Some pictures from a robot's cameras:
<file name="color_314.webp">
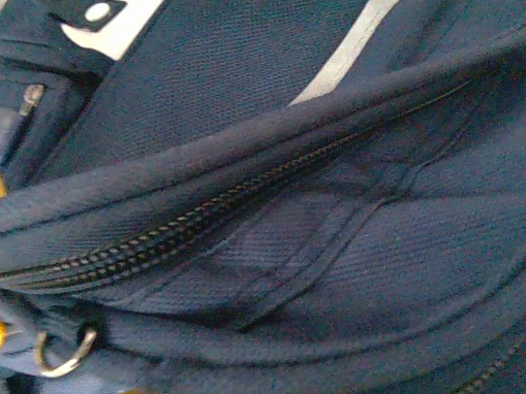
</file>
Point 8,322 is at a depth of 0.102 m.
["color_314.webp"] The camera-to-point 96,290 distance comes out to 0.097 m.
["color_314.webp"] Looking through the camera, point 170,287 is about 0.098 m away.
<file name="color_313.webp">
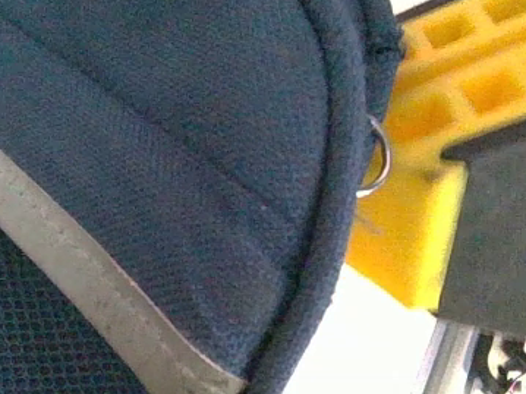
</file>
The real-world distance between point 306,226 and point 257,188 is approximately 0.009 m.
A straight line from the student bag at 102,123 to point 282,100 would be 0.032 m long.
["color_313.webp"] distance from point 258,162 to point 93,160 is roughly 0.030 m
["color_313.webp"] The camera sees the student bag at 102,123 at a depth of 0.097 m.
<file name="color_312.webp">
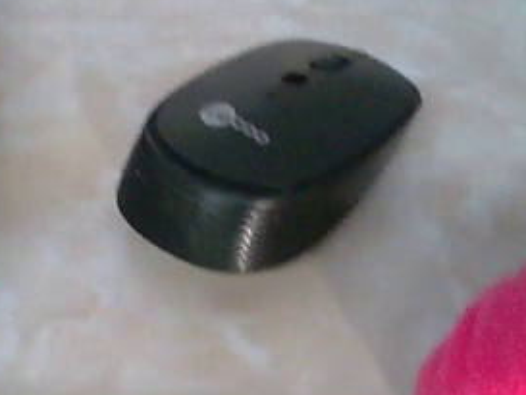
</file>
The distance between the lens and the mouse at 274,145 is 0.196 m.
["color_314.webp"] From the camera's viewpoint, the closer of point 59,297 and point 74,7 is point 59,297.
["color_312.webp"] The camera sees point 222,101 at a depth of 0.207 m.
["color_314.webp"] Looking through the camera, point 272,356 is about 0.075 m away.
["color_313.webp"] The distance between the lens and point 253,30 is 0.089 m.
